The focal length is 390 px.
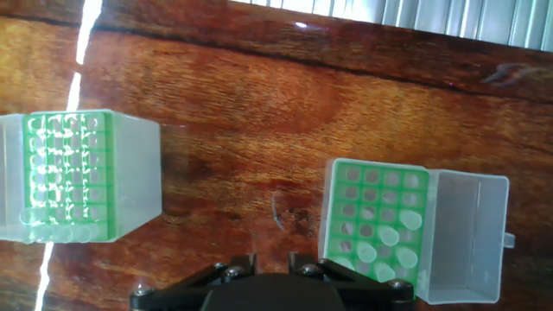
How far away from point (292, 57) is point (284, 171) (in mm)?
145

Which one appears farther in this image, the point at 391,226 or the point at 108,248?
the point at 108,248

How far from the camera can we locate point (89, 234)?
364 mm

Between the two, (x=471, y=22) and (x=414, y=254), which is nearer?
(x=414, y=254)

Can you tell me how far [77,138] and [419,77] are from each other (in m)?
0.393

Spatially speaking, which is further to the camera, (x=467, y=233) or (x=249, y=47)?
(x=249, y=47)

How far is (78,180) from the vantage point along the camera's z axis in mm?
370

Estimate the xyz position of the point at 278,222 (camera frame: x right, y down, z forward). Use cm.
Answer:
(-0.1, 9.0, 50.0)

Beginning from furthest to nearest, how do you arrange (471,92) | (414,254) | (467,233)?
(471,92) > (467,233) > (414,254)

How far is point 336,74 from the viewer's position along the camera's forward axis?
49.3 centimetres

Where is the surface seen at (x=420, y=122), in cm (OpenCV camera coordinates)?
(17.7, -3.7, 49.0)

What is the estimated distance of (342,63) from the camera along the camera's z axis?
19.40 inches

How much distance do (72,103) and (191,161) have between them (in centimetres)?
17.3

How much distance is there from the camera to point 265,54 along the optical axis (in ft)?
1.630

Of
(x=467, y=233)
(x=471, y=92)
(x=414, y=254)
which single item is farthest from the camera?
(x=471, y=92)

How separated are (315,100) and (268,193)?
5.26 inches

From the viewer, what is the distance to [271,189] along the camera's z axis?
49.9cm

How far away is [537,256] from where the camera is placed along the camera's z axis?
0.485 m

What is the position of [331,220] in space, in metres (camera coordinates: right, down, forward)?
(0.049, 0.065, 0.366)

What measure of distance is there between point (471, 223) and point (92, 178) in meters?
0.399

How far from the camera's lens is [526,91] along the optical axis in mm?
483

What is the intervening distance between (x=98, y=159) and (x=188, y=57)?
0.630 ft

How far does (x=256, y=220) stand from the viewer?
0.501m
